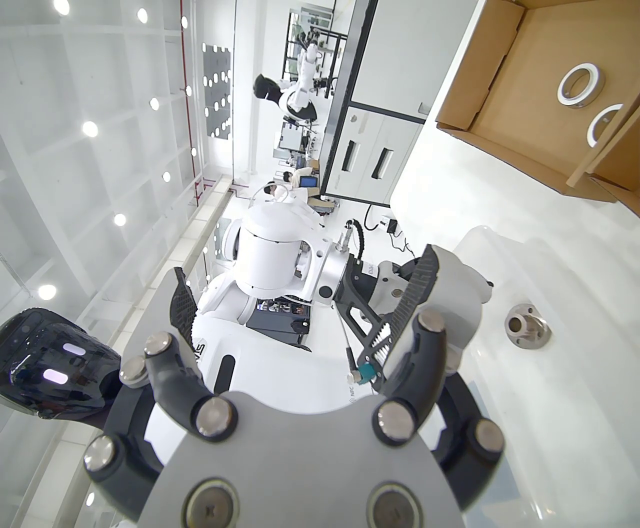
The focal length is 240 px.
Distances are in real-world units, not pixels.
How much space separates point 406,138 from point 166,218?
634.1cm

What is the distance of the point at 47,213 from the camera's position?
10.931 ft

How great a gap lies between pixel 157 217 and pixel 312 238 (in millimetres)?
6631

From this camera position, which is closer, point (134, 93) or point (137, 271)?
point (134, 93)

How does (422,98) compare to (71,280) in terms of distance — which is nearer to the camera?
(422,98)

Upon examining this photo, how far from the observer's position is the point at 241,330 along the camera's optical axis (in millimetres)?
466

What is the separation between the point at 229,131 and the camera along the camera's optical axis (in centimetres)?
652.9

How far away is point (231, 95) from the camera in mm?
6012

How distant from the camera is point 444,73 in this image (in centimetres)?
73.5

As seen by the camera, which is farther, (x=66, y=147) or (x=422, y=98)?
(x=66, y=147)

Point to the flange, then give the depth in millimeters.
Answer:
(526, 324), 268 millimeters

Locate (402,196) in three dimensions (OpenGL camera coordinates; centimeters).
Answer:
(27.5, 17.1, -70.5)

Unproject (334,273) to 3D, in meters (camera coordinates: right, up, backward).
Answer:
(0.026, -0.020, -0.255)

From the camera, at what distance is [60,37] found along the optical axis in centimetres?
283.2

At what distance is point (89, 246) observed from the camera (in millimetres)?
4145

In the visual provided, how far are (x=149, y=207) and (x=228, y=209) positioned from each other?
1.969 m

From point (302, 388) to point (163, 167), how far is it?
21.333ft

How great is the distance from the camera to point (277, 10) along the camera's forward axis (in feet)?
16.035
